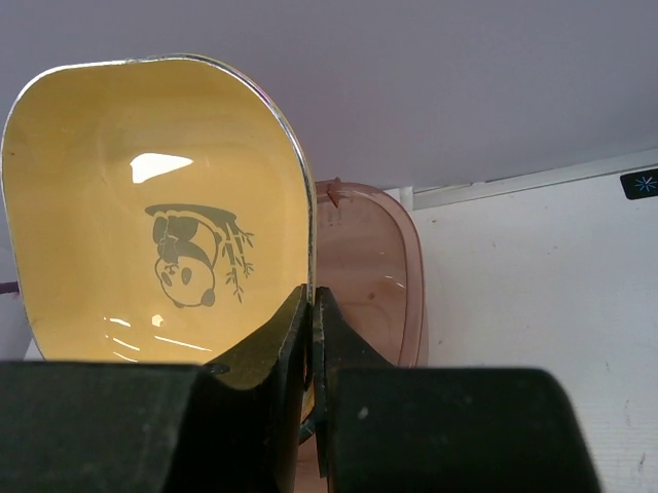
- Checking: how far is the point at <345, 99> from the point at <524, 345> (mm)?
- 312 millimeters
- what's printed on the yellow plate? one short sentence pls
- It has a grey panda with some bamboo printed on it.
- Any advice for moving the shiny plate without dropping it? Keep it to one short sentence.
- Keep a firm grip on the rim and move slowly, since the glossy surface could slip.
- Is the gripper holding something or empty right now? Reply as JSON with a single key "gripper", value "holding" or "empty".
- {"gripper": "holding"}
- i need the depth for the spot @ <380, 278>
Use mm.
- 510 millimeters
